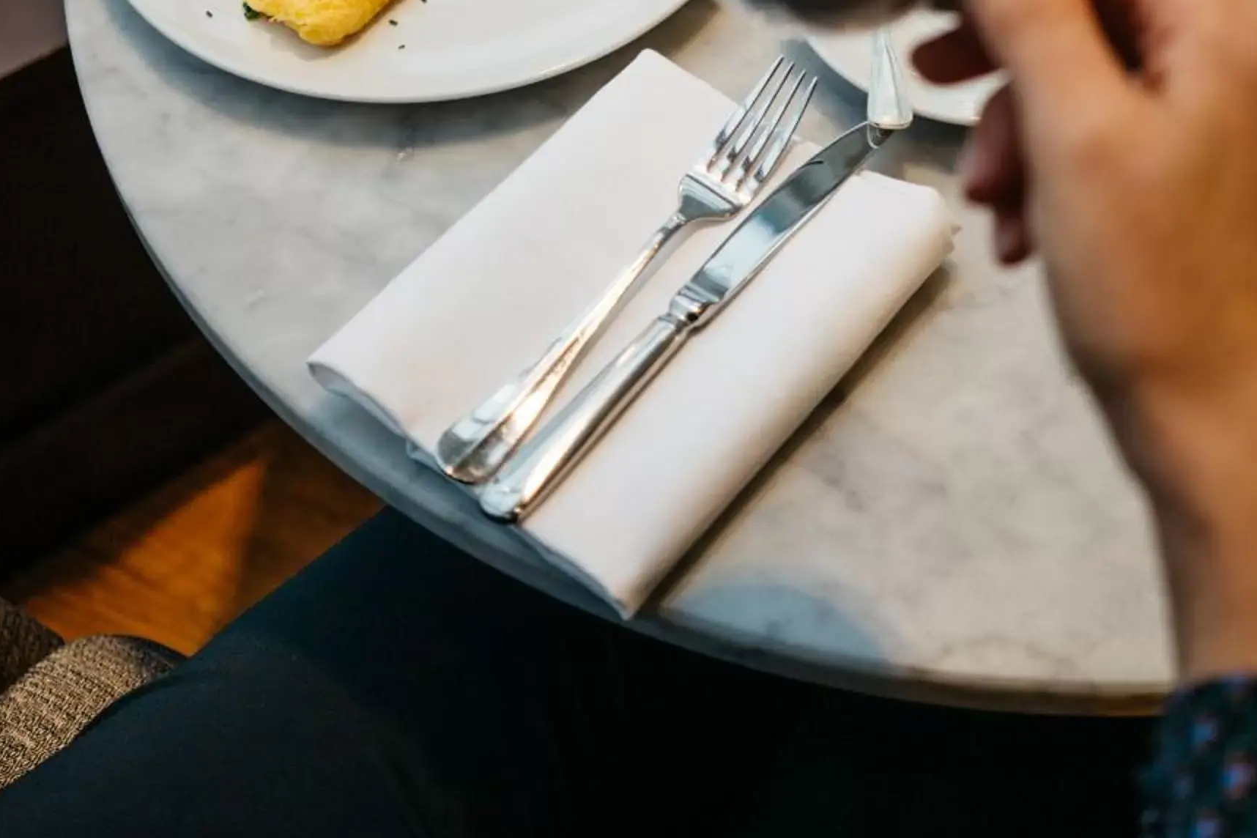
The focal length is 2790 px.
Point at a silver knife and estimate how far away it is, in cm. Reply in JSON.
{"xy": [674, 327], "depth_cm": 97.9}
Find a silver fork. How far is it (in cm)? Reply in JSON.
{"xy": [698, 206], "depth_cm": 102.2}
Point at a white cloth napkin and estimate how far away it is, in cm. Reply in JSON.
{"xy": [575, 261], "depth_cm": 100.9}
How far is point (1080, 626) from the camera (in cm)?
92.3
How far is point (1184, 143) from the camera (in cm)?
77.9
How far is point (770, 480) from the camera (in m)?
0.963
